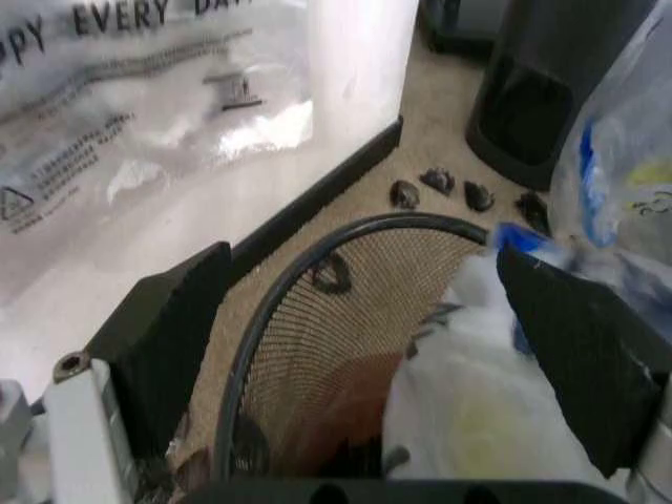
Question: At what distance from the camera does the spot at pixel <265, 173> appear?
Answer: Approximately 471 millimetres.

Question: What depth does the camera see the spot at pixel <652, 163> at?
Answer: It's about 531 millimetres away.

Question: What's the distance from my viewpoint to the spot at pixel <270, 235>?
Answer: Depth: 531 millimetres.

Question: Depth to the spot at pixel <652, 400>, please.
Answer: That's 70 millimetres.

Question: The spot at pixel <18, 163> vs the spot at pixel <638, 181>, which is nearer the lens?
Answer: The spot at pixel <18, 163>, I think.

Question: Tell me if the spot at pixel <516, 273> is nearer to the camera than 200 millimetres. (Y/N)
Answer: Y

